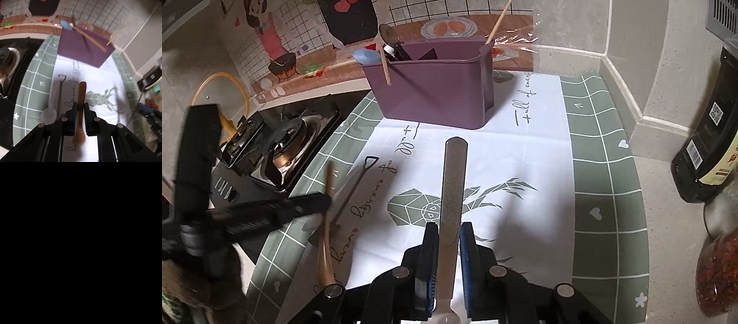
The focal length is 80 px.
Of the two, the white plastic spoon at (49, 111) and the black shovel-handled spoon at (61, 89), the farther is the black shovel-handled spoon.
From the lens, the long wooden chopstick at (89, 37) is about 17.8 centimetres away.
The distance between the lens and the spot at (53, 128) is 5.9 centimetres.
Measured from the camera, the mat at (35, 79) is 17.1 centimetres away.
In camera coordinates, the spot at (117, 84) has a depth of 30.0 centimetres.
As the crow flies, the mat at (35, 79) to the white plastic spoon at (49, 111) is 8.7 centimetres.
